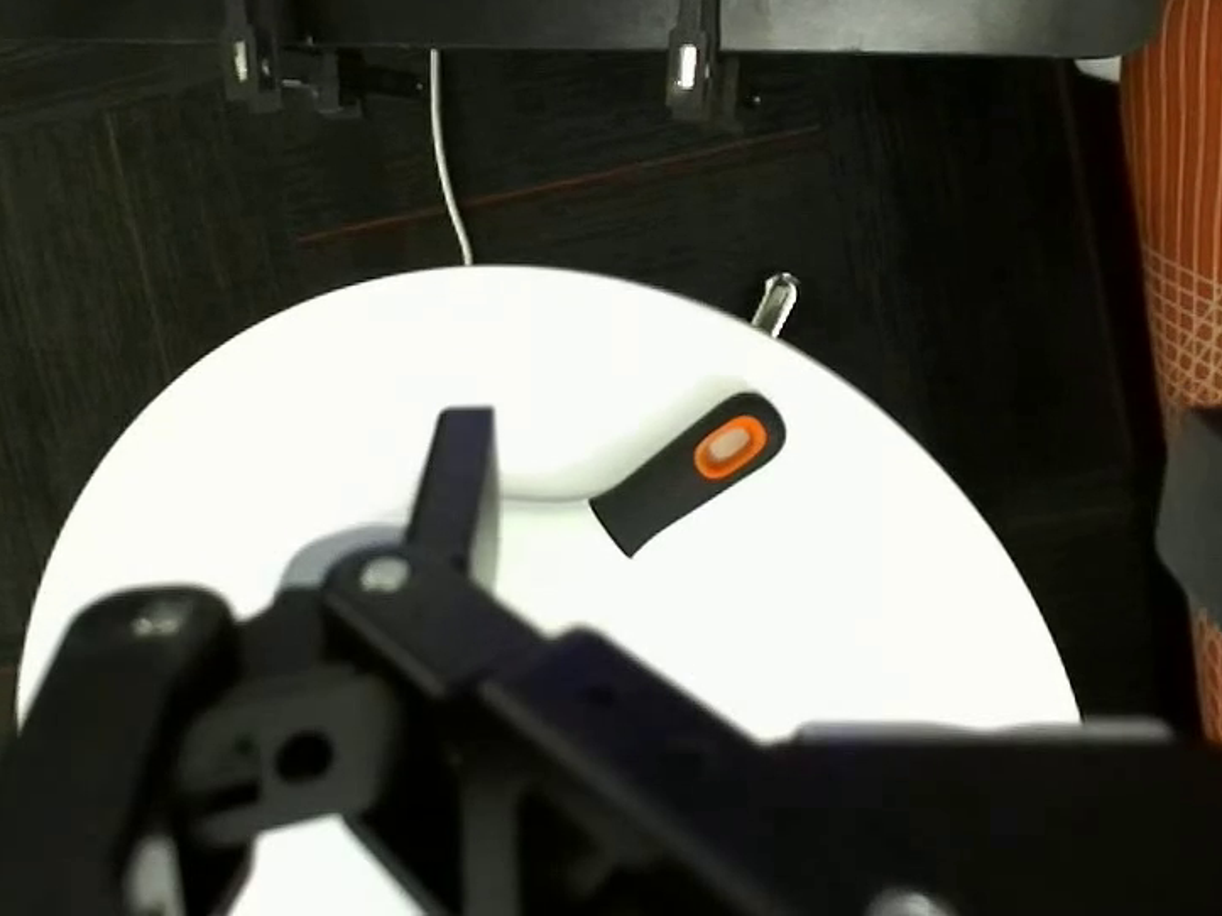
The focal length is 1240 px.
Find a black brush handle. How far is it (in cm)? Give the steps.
Location: (687, 479)
Opposite edges: (608, 534), (776, 409)
Size in the image = √((776 - 608)² + (534 - 409)²) = 209 px
Real size ≈ 10.4 cm
Distance = focal length · real size / size in the image = 1240 · 10.4 / 209 = 61.7 cm
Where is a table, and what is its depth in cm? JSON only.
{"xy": [230, 462], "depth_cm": 67.8}
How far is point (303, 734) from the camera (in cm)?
11.3
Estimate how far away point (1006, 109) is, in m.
1.333
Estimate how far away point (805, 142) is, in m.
1.368
